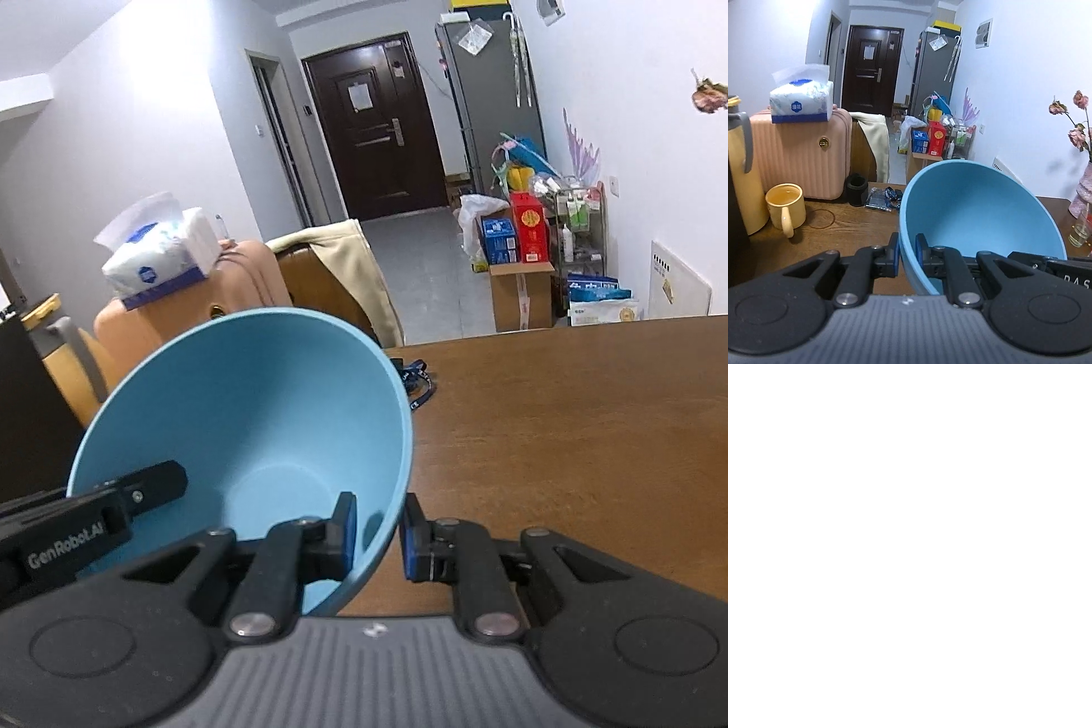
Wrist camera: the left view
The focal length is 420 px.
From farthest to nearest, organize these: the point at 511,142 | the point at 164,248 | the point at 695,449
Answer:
the point at 511,142 > the point at 164,248 > the point at 695,449

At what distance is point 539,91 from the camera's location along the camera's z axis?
2.18 m

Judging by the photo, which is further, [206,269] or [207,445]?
[206,269]

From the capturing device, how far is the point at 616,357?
1.729 ft

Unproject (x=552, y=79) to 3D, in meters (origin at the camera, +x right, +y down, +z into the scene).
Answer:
(1.085, -1.726, 1.856)

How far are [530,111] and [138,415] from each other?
3.13 meters

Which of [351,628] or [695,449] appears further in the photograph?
[695,449]

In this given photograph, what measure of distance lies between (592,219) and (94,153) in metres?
3.32

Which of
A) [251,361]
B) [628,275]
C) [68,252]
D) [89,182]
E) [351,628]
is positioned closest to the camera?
[351,628]

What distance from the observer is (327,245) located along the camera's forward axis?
78.2cm

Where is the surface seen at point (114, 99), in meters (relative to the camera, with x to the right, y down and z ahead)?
(-1.782, -1.949, 2.131)

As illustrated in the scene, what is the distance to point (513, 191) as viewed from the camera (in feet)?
7.55

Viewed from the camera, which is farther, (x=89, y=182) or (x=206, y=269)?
(x=89, y=182)

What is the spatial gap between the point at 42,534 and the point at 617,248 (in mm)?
2088

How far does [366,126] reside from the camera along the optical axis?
13.765ft

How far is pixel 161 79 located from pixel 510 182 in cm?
240.5

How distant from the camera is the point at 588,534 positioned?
1.077 ft

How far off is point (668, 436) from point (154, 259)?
66.6 centimetres

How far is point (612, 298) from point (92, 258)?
3.61 m

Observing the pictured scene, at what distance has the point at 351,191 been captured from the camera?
4656mm

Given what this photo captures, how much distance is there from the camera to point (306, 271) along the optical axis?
2.632 feet

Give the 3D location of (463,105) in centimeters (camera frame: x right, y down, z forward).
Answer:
(67.2, -184.3, 246.2)

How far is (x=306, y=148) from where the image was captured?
151.00 inches
